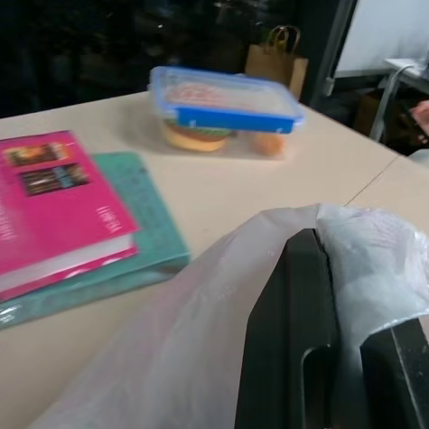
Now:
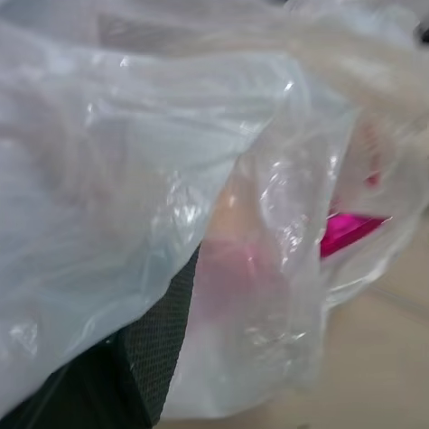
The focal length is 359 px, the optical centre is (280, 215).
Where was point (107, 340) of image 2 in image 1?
on the gripper
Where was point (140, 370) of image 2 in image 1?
on the gripper
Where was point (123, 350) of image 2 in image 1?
on the gripper
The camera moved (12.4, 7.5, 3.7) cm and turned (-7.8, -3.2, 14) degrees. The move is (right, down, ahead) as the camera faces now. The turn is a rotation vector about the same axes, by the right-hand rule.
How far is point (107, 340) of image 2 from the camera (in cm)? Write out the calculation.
In image 1: it moves with the camera, so can't triangulate
Depth by eye ≈ 5.4 cm
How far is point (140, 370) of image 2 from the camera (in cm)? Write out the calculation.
In image 1: it moves with the camera, so can't triangulate
Depth by eye ≈ 6.1 cm
